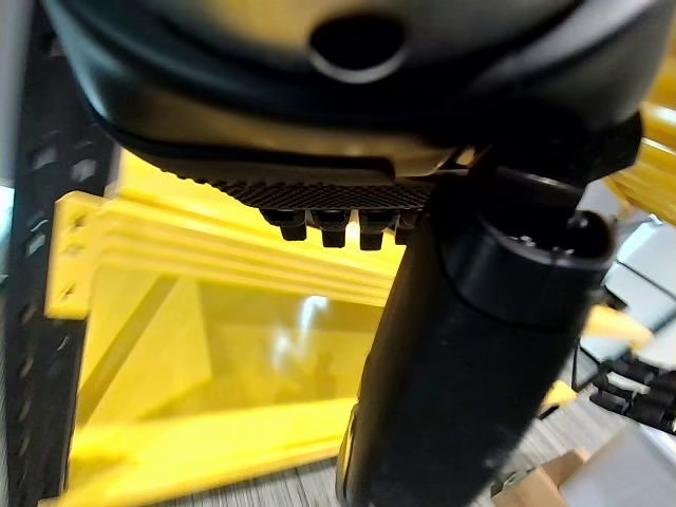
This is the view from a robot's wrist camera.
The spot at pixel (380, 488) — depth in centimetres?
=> About 8.4 cm.
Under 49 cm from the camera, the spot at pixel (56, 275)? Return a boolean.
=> True
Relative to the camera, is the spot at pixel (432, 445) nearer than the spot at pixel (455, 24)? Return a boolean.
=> False
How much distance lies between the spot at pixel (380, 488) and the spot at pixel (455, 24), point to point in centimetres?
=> About 10.2 cm.
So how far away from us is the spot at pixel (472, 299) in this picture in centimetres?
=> About 6.2 cm.
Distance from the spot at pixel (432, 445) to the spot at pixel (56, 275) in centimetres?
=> About 25.6 cm.
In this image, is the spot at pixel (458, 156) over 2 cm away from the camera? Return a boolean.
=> True
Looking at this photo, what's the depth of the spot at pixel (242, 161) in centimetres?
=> About 6.4 cm.
